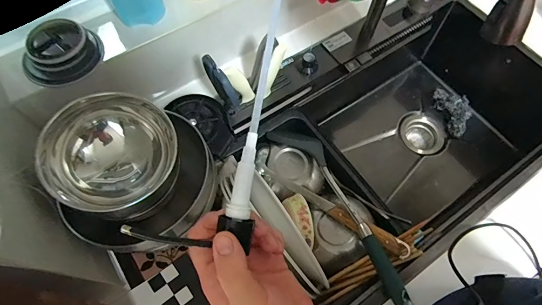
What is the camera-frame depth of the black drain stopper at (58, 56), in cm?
47.6
